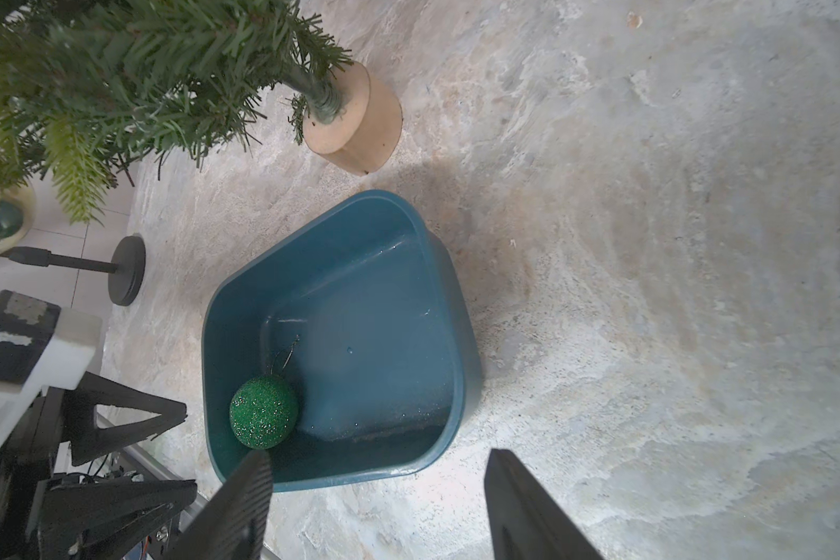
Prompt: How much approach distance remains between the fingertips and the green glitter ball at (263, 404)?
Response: Still 157 millimetres.

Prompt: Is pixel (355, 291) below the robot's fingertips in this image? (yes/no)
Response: No.

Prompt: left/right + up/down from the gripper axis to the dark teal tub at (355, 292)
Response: To center the dark teal tub at (355, 292) on the tool axis, the gripper moves 21 millimetres left and 77 millimetres down.

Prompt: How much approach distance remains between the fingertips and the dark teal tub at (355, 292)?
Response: Still 210 millimetres.

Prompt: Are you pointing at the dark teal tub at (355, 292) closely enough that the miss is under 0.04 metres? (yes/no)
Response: No

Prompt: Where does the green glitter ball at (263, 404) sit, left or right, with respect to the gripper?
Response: Left.

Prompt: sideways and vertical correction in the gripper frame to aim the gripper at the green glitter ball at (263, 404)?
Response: Move the gripper 98 millimetres left and 149 millimetres down.

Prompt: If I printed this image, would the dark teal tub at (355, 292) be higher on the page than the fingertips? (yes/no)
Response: Yes.

